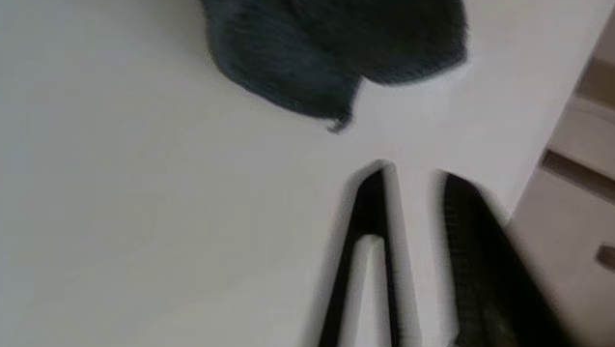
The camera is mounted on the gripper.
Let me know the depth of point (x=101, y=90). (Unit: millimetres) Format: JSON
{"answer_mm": 176}
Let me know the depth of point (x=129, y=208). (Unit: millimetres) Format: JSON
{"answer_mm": 195}
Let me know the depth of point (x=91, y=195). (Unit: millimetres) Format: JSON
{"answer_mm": 187}
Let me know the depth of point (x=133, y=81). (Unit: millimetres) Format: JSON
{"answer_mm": 180}
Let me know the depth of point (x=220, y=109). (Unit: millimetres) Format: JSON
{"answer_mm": 198}
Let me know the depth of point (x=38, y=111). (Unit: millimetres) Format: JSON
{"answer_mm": 170}
